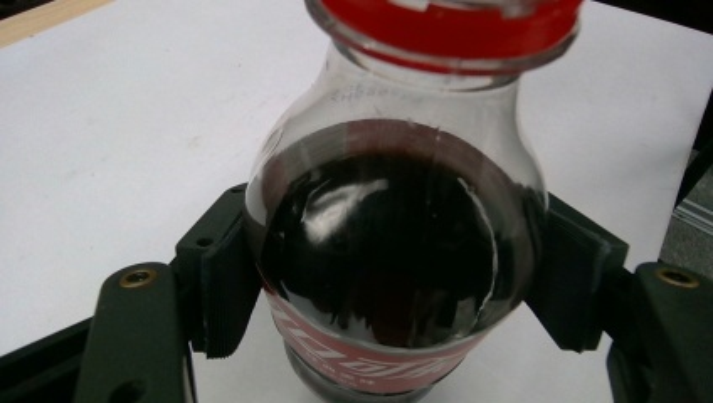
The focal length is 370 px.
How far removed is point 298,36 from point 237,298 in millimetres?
301

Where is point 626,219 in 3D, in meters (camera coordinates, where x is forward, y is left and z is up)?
(0.221, -0.166, -0.011)

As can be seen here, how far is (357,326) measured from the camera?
7.1 cm

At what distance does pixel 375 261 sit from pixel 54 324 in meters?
0.190

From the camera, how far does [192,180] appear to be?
0.748 ft

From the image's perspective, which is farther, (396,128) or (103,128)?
(103,128)

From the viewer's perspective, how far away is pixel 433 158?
0.208 feet

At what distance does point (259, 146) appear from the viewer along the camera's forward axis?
24.7 centimetres

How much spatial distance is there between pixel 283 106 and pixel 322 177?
219 mm

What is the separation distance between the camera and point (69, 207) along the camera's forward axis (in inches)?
8.40

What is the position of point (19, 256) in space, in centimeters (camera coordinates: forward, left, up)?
(19.4, 18.0, -3.0)

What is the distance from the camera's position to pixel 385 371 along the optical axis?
3.19 inches

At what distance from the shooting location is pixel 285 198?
72 millimetres

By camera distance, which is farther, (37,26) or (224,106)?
(37,26)

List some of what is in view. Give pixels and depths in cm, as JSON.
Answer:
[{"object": "cola bottle", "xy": [390, 244], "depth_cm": 6.6}]

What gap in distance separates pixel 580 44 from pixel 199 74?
34.0cm

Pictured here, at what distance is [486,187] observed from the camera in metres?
0.066

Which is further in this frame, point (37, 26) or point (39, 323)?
point (37, 26)
